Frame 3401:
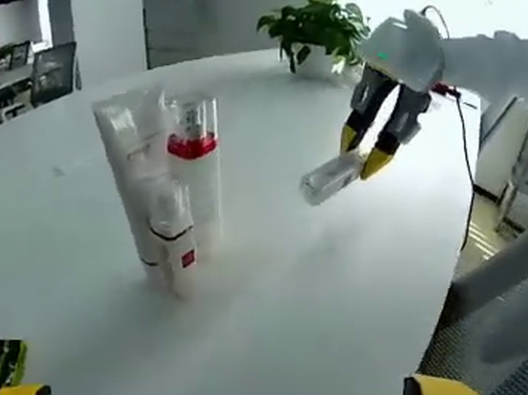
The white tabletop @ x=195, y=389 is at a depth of 204 mm.
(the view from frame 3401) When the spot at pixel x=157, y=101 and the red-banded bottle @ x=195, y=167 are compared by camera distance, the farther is the red-banded bottle @ x=195, y=167.
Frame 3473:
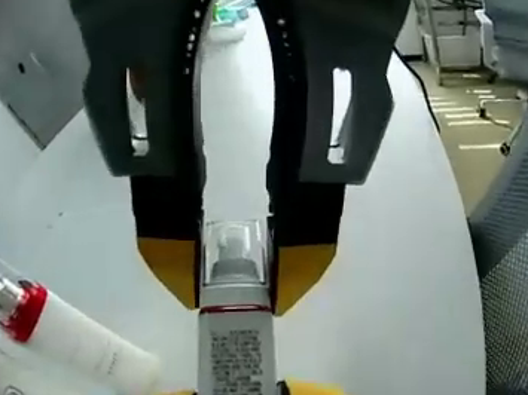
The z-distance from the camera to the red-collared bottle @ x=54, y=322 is 140 mm.
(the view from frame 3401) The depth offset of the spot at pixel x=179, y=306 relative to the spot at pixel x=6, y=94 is -1785 mm.
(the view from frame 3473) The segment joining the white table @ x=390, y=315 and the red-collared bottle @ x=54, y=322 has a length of 212 mm.
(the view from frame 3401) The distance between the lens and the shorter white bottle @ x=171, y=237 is 230 mm.
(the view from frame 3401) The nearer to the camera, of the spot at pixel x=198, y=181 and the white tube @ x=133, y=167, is the white tube @ x=133, y=167.
